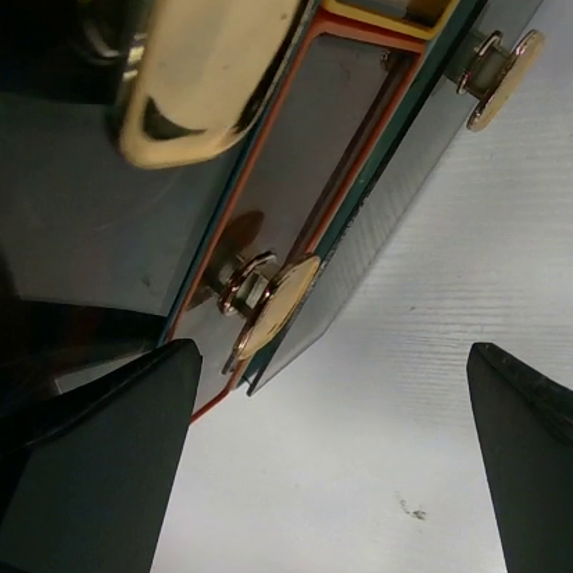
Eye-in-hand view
How much space is there between your fingertips and the small brass knob @ (x=489, y=72) (centimeters)?
11.5 centimeters
I'd like the distance from the camera to the drawer @ (x=282, y=222). Report lengths in centimeters.
16.5 centimeters
In the left-right direction, how far is the drawer @ (x=282, y=222) from the fingers (centimeters)?
Left 1.6 centimeters
